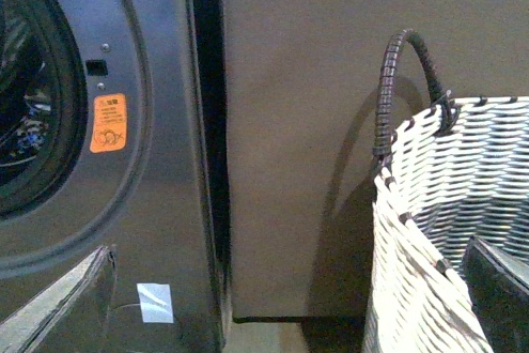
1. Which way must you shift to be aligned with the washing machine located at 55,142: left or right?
Left.
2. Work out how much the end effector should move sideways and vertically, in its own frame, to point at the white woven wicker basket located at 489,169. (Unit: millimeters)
Right 256 millimeters / down 171 millimeters.
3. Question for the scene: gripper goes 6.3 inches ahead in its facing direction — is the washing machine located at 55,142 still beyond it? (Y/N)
Y.
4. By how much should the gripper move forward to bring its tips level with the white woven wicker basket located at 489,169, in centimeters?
31.2 centimeters.
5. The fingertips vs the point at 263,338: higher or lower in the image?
Higher.
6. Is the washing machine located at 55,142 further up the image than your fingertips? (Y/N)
Y.
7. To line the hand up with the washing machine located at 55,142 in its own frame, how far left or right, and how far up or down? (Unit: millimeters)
Left 205 millimeters / down 138 millimeters.
